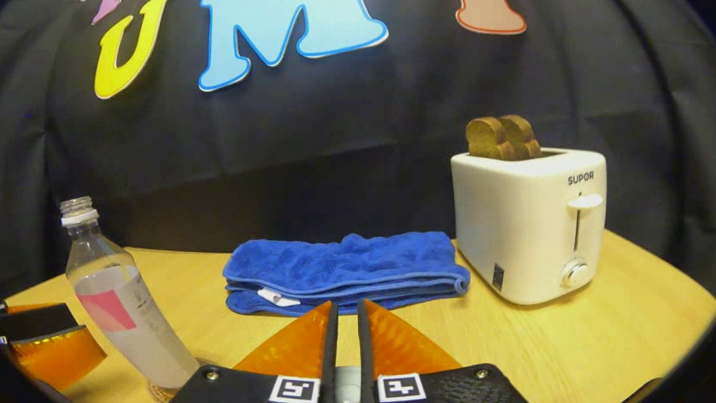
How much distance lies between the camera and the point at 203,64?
1.189ft

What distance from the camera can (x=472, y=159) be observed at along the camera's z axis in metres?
0.288

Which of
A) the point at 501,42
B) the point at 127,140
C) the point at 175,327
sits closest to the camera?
the point at 175,327

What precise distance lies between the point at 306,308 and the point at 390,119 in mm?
301

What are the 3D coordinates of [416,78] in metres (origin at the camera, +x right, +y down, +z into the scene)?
(0.088, -0.202, 0.356)

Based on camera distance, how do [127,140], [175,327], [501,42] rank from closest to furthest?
[175,327]
[501,42]
[127,140]

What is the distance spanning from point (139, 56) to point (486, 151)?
66.8 centimetres

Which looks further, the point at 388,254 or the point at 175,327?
the point at 388,254

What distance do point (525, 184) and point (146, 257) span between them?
681mm

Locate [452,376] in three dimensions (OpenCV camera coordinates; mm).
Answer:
(31, 65, 69)

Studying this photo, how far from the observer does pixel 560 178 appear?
0.169 m

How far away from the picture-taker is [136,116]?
40.6 centimetres

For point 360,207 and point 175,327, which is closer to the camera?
point 175,327

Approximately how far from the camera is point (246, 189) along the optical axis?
418mm

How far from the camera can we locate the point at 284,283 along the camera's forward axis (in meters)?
0.291

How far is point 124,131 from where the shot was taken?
0.420 metres

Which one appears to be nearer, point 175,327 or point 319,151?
point 175,327

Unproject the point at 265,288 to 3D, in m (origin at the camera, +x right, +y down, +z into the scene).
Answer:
(-0.103, 0.113, 0.284)

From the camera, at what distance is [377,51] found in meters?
0.342

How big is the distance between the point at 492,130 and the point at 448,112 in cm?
14.1

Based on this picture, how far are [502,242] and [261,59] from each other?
42.5cm

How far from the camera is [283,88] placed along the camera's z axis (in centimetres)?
36.4

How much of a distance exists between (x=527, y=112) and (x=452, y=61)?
154 mm
